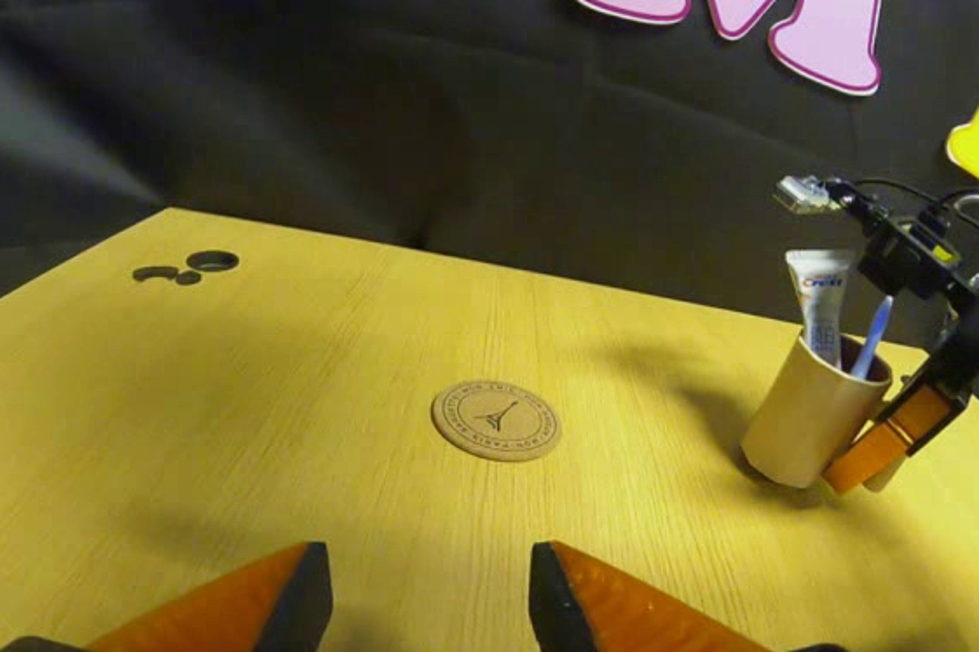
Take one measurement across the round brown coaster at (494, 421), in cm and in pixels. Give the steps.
True span ≈ 9.2 cm
Opposite edges: (430, 408), (560, 434)
Span in pixels = √((560 − 430)² + (434 − 408)²) = 133 px
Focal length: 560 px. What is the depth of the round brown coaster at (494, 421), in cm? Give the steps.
Depth = focal length × true span ÷ span in pixels = 560 × 9.2 ÷ 133 = 38.7 cm
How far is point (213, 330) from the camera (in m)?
0.42
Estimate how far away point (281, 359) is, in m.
0.40
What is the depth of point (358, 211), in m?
0.62
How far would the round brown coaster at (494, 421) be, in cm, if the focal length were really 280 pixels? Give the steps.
Depth = focal length × true span ÷ span in pixels = 280 × 9.2 ÷ 133 = 19.4 cm
